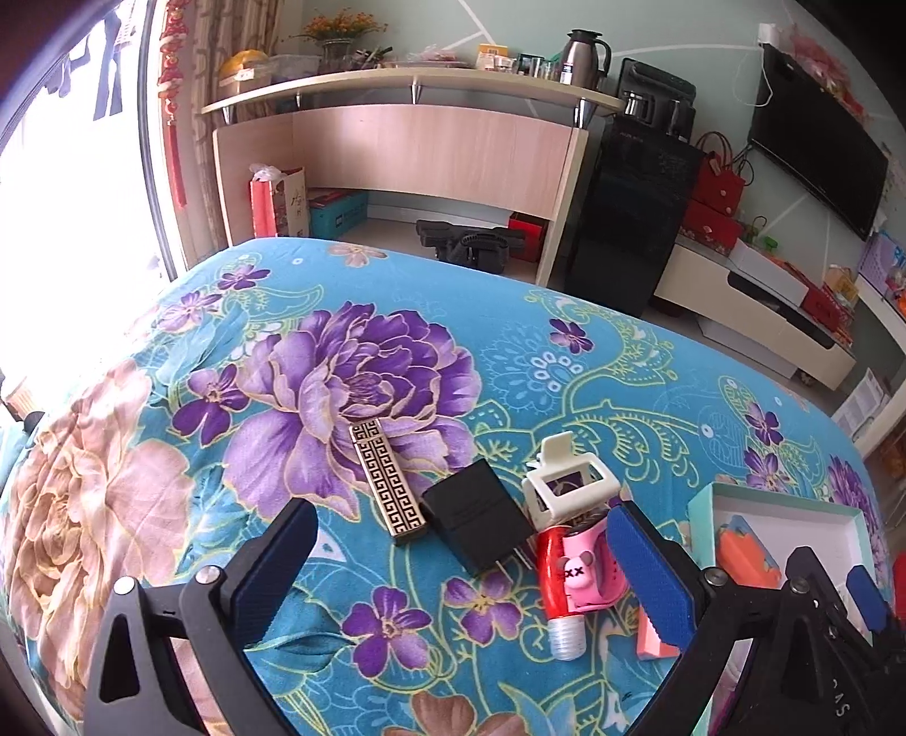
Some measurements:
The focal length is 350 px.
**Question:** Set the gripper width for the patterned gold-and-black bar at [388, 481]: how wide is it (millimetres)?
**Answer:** 20 mm

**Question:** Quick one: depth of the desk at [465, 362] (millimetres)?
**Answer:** 276 mm

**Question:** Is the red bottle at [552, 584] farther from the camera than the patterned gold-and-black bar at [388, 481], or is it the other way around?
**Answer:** the patterned gold-and-black bar

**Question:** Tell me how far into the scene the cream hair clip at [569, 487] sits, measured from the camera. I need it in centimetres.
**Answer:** 19.1 cm

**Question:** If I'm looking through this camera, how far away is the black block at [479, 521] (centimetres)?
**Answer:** 16.7 cm

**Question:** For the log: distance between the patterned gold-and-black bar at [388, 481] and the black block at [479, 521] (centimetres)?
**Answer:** 5.6 cm

